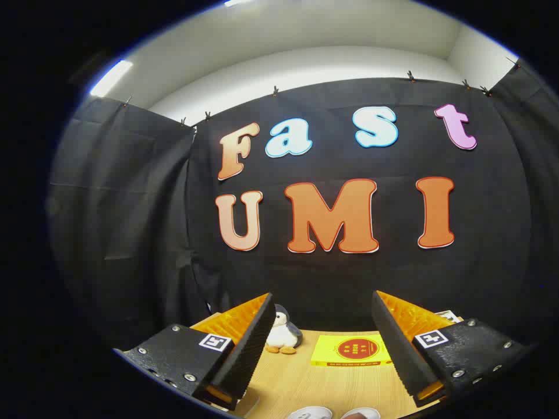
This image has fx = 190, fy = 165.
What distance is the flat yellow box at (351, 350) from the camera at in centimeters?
About 40.7 cm.

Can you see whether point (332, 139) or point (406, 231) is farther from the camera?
Point (332, 139).

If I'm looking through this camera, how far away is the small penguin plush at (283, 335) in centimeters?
About 49.4 cm.

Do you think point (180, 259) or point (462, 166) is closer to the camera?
Point (462, 166).

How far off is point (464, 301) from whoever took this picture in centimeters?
About 40.4 cm.

